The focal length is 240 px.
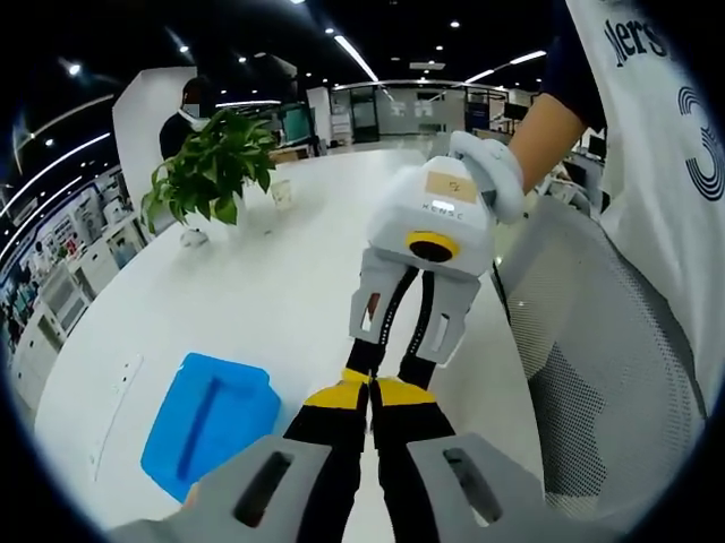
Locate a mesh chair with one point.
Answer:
(589, 373)

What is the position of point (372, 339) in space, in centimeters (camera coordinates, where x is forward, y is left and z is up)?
(15.6, -0.3, -4.4)

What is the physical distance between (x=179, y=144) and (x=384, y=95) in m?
5.821

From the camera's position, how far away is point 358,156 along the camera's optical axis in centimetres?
133.8

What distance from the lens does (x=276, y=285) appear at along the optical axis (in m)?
0.392

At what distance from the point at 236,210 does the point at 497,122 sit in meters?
5.853

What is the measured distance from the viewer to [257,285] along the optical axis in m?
0.398

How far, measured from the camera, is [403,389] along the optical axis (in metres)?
0.098

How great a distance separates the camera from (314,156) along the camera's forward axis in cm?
165.4

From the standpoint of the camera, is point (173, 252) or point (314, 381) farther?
point (173, 252)

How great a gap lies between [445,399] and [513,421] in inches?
3.13

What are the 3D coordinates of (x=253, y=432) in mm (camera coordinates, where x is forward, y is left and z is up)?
(160, 101, -142)

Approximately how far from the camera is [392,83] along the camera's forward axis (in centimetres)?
466.2

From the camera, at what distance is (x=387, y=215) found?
0.362 feet

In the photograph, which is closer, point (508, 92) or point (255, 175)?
point (255, 175)

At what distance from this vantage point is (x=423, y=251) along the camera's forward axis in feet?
0.390

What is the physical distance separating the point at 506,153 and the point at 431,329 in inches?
4.68

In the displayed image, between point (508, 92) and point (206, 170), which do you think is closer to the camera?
point (206, 170)
